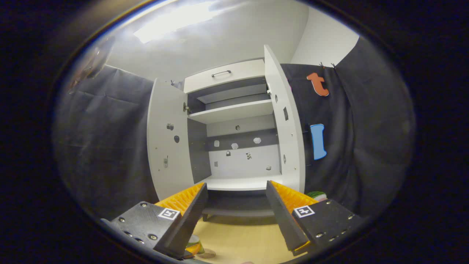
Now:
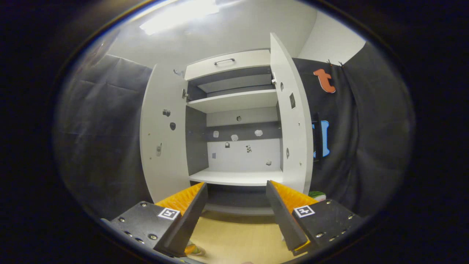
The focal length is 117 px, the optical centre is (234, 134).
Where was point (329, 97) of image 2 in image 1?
[323, 100]
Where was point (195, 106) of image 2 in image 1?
[196, 118]
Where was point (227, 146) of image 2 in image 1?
[228, 154]
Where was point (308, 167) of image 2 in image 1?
[302, 172]
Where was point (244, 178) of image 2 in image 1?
[247, 183]
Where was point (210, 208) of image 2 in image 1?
[216, 213]
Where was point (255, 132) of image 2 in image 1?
[254, 139]
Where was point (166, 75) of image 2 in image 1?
[167, 90]
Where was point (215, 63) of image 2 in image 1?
[212, 75]
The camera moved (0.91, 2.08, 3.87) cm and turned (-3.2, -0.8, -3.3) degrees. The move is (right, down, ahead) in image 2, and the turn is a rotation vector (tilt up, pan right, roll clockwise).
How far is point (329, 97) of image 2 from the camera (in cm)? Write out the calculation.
In image 1: (323, 100)
Lens distortion: too large to triangulate
Depth by eye ≈ 67.2 cm
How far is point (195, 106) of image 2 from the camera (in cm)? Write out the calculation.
In image 1: (196, 118)
Lens distortion: too large to triangulate
Depth by eye ≈ 62.2 cm
